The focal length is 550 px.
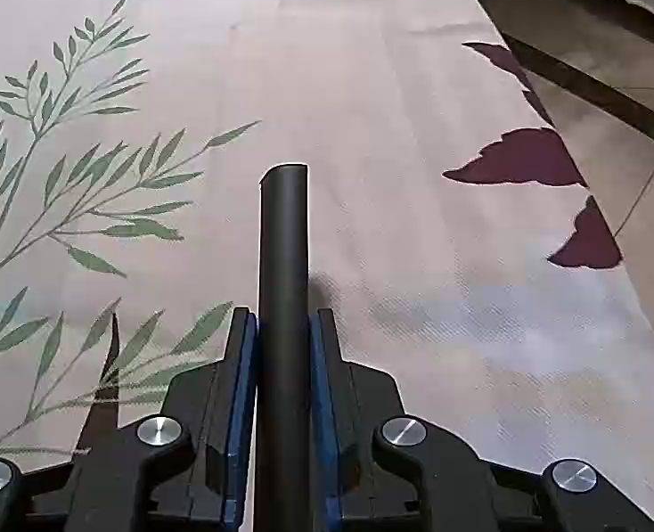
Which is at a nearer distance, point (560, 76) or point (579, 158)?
point (579, 158)

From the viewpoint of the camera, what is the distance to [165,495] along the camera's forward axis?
7.3 centimetres

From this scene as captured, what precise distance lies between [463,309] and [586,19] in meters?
1.510

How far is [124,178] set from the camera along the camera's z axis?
0.189 m

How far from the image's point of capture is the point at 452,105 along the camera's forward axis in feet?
0.653

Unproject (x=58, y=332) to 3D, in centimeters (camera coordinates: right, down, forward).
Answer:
(-8.1, 2.3, 15.4)

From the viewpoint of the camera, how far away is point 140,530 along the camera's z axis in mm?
62

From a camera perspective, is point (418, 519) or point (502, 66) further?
point (502, 66)

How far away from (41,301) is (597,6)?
5.446 ft

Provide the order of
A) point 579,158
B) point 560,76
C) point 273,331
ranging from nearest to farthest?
point 273,331
point 579,158
point 560,76

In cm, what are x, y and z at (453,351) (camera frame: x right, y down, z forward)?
(3.4, 2.3, 14.5)

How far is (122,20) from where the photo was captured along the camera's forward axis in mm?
257

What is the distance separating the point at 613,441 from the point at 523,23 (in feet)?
4.699

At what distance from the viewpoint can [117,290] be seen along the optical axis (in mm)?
162

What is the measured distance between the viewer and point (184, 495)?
0.240ft

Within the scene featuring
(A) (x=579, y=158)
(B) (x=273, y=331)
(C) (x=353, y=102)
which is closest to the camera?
(B) (x=273, y=331)

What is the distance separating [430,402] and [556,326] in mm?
42

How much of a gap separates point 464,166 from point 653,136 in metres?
1.134

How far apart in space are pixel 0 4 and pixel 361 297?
0.320 meters

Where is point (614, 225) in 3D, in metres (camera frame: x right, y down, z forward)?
(0.540, -0.059, 0.931)

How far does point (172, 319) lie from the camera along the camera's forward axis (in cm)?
15.5

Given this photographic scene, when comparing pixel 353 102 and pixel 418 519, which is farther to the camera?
pixel 353 102

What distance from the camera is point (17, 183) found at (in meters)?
0.191
